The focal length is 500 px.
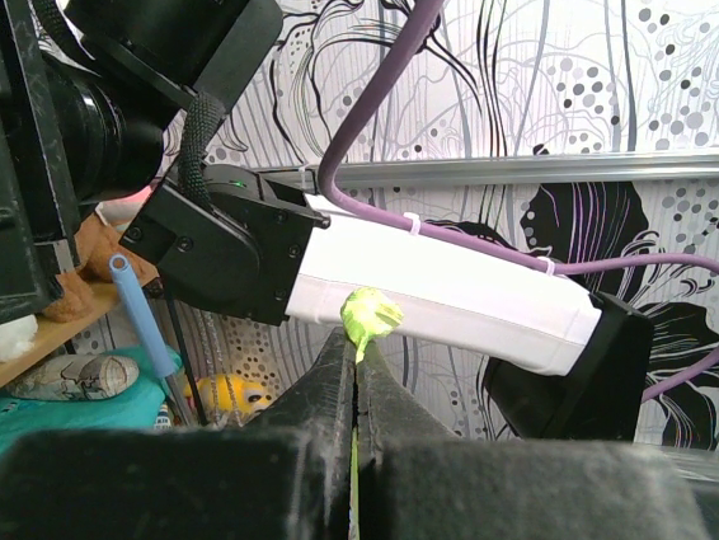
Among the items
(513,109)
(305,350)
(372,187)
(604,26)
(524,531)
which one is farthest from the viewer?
(305,350)

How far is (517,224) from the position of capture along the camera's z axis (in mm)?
690

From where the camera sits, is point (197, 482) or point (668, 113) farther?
point (668, 113)

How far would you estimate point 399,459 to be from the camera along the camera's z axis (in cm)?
3.9

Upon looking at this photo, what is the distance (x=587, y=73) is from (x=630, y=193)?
0.161 meters

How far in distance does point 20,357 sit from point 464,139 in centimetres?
56.1

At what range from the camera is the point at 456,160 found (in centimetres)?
67.6

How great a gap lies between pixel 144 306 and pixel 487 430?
60.3 centimetres

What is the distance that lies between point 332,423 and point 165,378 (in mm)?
573

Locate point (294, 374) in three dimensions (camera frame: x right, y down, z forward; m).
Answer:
(-0.123, 0.197, 0.928)

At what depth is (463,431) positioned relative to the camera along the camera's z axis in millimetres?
872

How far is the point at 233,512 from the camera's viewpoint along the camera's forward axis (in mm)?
31

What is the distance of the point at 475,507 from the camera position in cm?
3.1

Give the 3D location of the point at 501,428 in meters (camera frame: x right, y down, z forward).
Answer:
(0.246, 0.276, 0.846)

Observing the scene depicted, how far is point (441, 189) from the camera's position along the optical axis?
70.2cm

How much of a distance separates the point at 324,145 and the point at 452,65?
0.207 m

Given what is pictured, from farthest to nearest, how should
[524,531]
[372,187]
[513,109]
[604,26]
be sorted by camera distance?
[372,187] → [513,109] → [604,26] → [524,531]

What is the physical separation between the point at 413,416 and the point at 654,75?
0.638 metres

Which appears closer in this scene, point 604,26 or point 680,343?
point 604,26

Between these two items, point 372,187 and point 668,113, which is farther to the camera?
point 372,187

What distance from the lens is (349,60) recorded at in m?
0.662

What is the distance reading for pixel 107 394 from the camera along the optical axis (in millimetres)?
556

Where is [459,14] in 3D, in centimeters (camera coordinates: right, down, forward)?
(12.0, -30.7, 60.3)
